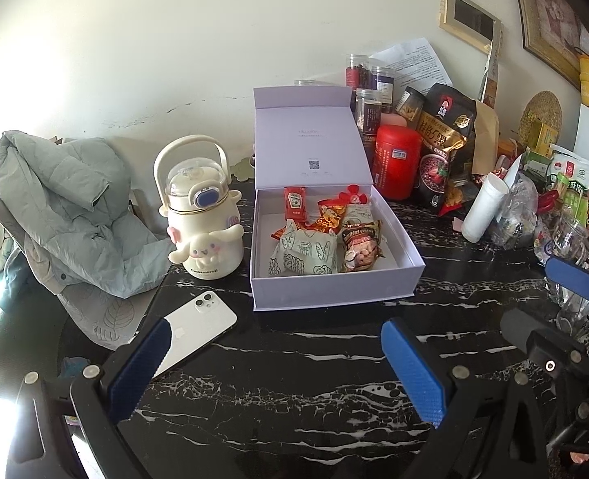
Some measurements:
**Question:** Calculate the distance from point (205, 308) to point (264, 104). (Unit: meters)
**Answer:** 0.454

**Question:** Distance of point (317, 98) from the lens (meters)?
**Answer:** 0.511

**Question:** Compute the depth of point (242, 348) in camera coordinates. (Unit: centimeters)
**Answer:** 27.0

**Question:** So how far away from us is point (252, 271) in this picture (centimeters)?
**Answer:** 29.2

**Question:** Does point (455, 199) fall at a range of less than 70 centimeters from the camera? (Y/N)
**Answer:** Y

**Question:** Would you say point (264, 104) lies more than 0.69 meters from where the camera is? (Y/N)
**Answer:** N

